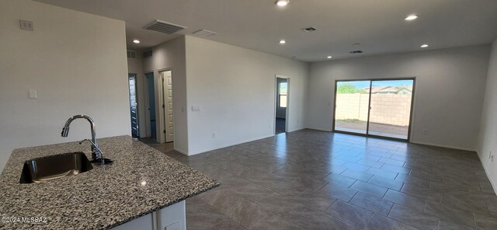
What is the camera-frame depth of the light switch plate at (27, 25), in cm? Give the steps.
Edges: (19, 24), (33, 26)
True size across the view ≈ 19.1 cm
Size in the image = sqrt((33 - 19)^2 + (26 - 24)^2) = 14 px
Focal length ≈ 210 px
Distance = focal length * true size / size in the image = 210 * 19.1 / 14 = 286.5 cm
